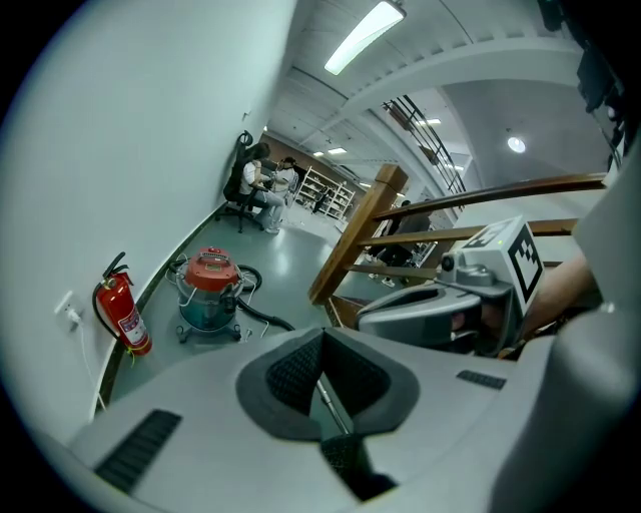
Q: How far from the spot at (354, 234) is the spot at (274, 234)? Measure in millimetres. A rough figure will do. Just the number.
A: 1469
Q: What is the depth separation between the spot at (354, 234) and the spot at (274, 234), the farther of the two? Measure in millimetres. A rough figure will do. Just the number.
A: 1128
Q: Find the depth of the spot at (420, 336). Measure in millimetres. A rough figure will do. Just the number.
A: 92
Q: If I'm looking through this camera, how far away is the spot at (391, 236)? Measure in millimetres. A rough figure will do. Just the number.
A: 859
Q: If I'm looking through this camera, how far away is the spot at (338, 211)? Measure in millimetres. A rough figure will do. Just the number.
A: 5035
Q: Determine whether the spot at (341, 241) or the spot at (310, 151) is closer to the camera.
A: spot at (341, 241)
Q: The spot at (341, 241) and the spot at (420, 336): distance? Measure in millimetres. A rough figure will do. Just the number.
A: 1112
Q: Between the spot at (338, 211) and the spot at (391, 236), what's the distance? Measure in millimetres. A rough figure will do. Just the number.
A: 4397
